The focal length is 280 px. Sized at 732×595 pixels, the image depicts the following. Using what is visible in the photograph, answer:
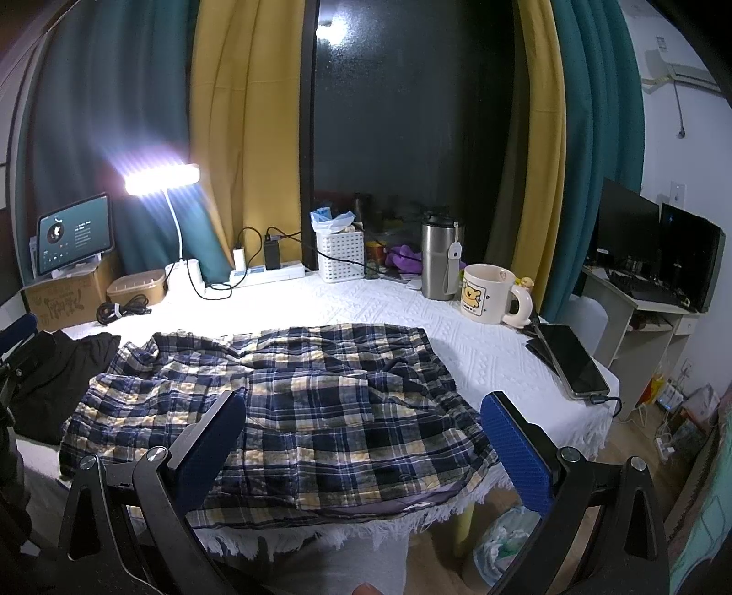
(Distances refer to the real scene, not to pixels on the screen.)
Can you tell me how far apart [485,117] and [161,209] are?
3.010 feet

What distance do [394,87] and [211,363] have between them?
0.754 metres

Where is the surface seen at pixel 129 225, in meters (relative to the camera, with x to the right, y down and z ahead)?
(-0.587, -0.225, 0.501)

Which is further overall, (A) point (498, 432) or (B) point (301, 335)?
(B) point (301, 335)

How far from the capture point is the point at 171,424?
0.218m

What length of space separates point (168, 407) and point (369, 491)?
218 millimetres

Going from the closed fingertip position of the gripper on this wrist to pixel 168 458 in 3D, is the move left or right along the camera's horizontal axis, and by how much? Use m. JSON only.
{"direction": "left", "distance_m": 0.058}

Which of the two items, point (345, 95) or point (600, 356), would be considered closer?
point (345, 95)

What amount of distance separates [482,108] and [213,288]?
91.0cm

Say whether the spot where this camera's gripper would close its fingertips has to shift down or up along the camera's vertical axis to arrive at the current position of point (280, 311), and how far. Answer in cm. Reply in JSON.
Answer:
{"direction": "up", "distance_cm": 4.3}

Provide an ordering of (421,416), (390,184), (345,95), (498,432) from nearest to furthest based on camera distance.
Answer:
(498,432) < (421,416) < (345,95) < (390,184)

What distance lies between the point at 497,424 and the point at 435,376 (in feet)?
0.679

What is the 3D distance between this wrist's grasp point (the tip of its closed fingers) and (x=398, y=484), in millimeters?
123

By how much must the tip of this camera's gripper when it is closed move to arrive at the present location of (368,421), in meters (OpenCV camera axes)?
(0.003, 0.057, 0.108)

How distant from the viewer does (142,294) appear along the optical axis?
50.2 centimetres

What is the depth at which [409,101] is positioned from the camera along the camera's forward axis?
1.938 ft

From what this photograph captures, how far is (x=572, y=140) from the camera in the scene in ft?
1.800

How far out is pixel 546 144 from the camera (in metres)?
0.519

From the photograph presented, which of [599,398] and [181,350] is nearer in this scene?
[599,398]

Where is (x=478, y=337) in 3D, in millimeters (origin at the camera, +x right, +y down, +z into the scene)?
(182, 35, 423)

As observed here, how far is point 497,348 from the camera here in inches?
15.41

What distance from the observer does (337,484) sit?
19.8 cm

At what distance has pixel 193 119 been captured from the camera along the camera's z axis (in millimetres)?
393

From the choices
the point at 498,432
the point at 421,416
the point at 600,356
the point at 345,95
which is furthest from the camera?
the point at 600,356

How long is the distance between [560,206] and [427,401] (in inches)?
28.45

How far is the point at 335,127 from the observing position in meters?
0.590

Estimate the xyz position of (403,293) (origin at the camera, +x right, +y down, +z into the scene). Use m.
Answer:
(0.083, -0.045, 0.578)
